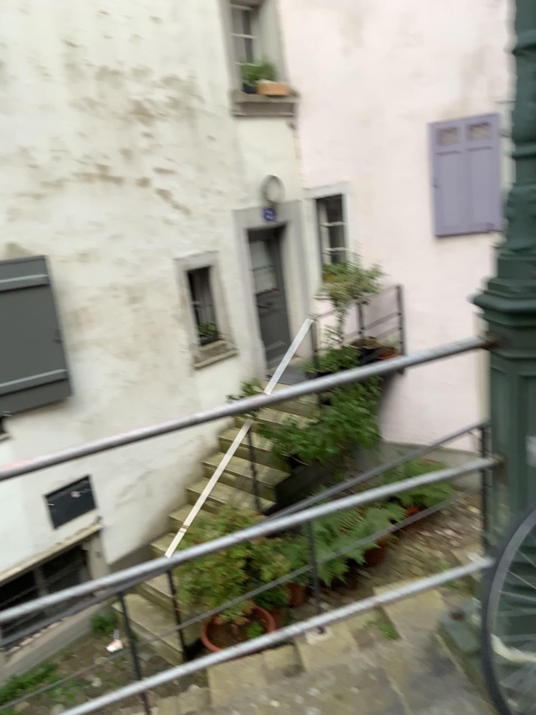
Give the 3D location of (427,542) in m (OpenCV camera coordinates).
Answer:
(1.06, 1.25, 3.96)

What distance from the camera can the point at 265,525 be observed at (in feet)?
5.33

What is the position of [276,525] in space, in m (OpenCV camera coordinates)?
(0.02, 0.46, 1.59)

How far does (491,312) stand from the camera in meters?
1.35

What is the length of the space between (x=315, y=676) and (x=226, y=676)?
6.15ft

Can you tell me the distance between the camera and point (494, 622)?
5.41 feet

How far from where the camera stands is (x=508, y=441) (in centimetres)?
145

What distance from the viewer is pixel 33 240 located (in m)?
4.88

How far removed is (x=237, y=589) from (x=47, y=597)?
3115 millimetres

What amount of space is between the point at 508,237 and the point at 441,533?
125 inches

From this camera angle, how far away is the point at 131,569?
1.44 meters

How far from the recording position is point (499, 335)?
136 cm

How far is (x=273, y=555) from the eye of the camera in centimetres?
450

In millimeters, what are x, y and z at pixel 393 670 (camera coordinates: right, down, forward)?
(356, 898, 1690)

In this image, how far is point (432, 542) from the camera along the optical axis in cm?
392
